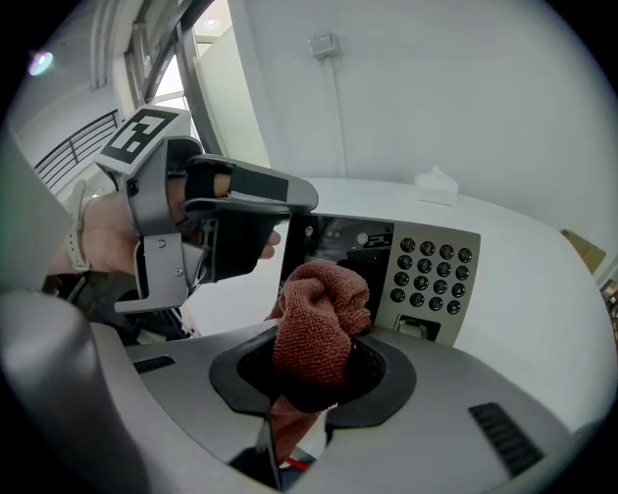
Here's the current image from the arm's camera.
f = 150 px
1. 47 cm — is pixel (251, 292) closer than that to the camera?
yes
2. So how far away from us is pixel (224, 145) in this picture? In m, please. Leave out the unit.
1.065
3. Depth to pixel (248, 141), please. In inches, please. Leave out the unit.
37.0
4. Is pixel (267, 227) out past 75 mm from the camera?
yes
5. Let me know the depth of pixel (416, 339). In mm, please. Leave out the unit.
64
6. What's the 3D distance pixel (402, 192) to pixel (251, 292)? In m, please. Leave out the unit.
0.453
